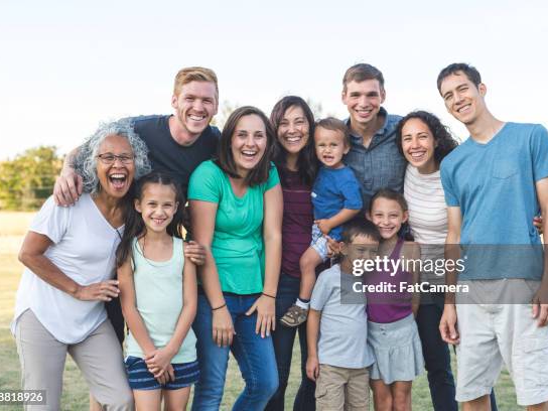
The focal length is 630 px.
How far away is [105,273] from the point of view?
342 cm

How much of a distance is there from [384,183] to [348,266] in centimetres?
58

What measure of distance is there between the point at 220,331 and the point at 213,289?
24 cm

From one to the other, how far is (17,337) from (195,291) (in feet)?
3.11

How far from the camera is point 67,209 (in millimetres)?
3350

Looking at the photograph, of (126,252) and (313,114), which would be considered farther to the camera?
(313,114)

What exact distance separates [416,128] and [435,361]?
1.45 metres

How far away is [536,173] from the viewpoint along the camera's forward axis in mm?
3184

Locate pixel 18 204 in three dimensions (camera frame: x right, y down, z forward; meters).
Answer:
(-19.20, -0.04, 47.63)

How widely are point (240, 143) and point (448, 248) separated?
1.33 m

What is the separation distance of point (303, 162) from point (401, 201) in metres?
0.66

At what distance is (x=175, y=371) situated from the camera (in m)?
3.38

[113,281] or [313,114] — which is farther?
[313,114]

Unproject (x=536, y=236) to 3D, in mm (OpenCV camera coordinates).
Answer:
(1379, 161, 3281)

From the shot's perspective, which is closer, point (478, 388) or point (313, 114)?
point (478, 388)

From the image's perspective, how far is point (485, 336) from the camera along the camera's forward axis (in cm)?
331

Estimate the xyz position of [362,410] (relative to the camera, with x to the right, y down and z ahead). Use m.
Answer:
(0.53, 1.23, 3.78)

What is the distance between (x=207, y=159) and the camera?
150 inches

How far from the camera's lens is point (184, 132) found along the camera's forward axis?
3742mm

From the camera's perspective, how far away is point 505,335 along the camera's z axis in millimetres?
3226

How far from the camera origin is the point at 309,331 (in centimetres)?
381
